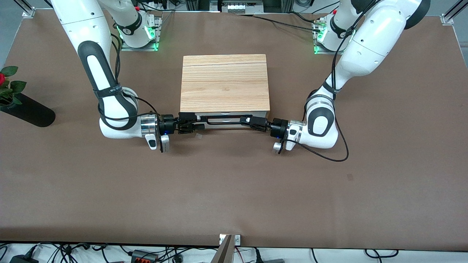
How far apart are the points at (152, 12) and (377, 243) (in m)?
1.575
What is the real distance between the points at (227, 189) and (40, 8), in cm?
147.6
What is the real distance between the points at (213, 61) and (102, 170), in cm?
68.4
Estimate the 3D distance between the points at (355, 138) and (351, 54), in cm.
53.3
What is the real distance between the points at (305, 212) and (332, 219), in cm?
11.3
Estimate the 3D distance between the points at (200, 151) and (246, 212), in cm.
33.9
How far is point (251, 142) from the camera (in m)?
1.103
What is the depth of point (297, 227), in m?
0.983
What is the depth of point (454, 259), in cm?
95.5
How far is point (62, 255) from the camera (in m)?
0.920
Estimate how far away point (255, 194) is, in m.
1.027
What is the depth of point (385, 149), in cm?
109.0
